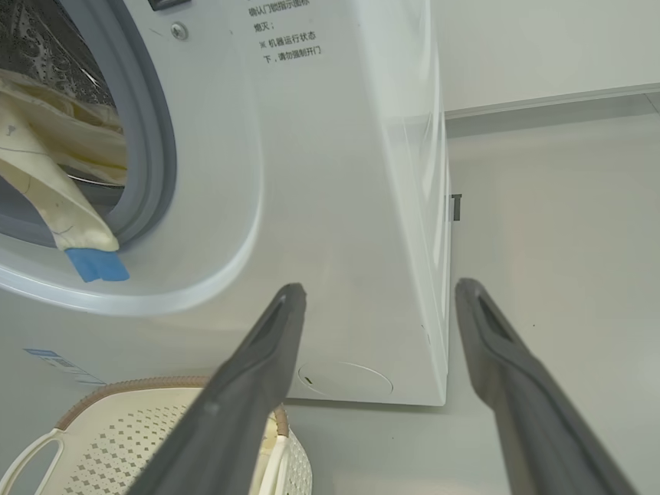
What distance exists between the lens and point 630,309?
447 mm

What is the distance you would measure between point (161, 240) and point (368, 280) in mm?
190

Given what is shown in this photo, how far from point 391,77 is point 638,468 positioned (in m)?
0.439

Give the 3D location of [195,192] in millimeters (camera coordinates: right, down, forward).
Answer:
(-99, -41, 293)

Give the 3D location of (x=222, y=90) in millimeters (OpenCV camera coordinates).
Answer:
(-60, -89, 219)

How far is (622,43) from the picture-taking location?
58.9 cm

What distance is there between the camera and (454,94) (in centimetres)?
71.6

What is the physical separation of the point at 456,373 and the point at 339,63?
0.416 m

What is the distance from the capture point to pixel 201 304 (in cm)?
36.3

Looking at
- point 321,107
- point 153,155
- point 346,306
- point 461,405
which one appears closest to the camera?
point 321,107

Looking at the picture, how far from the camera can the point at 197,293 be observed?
0.368 metres

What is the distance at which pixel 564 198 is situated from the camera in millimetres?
611

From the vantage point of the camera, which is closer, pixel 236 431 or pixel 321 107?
pixel 236 431

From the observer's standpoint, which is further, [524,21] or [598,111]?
[598,111]

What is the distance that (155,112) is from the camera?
248mm

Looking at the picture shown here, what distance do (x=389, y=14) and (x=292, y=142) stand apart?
3.46 inches

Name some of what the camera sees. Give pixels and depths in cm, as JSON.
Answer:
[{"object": "grey gasket", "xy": [158, 138], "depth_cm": 26.0}, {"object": "washing machine", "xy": [320, 160], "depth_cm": 21.1}]

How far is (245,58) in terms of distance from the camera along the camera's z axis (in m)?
0.182
